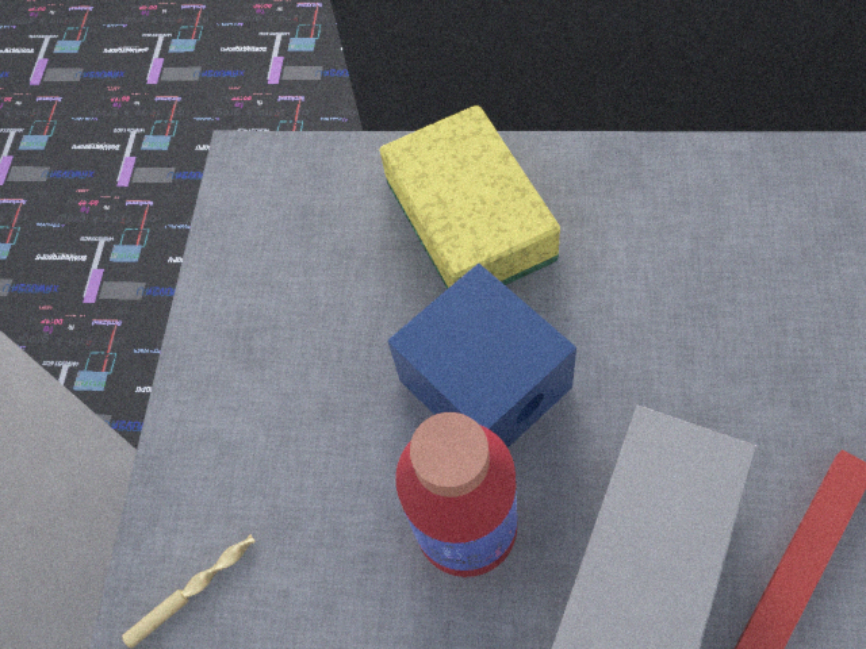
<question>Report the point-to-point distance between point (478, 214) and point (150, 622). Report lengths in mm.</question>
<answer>262</answer>
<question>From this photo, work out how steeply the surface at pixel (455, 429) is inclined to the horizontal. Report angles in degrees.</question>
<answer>0</answer>
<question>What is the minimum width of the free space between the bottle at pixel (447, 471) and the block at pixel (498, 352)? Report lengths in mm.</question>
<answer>6</answer>
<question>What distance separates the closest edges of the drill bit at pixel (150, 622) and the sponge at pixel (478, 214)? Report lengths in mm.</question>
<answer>163</answer>
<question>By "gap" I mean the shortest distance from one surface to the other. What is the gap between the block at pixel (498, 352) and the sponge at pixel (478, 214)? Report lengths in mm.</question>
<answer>6</answer>
